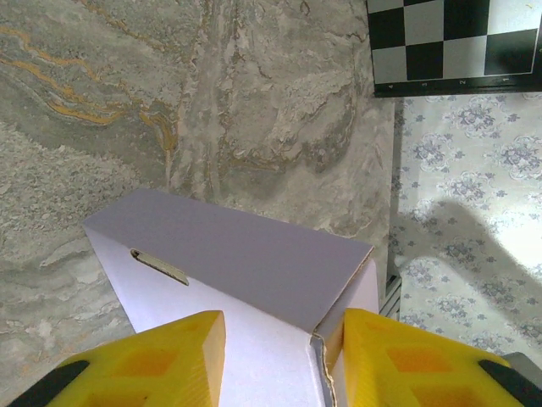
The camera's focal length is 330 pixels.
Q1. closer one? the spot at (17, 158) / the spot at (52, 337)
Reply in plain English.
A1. Looks like the spot at (17, 158).

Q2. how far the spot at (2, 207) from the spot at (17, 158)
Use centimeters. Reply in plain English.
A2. Roughly 2.2cm.

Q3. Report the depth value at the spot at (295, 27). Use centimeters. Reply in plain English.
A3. Maybe 28.2cm.

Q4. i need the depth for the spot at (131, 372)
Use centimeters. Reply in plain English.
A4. I'd say 6.5cm.

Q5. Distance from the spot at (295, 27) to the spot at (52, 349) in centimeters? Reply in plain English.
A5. 28.5cm

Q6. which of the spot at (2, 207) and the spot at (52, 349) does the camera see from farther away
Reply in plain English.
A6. The spot at (52, 349) is further.

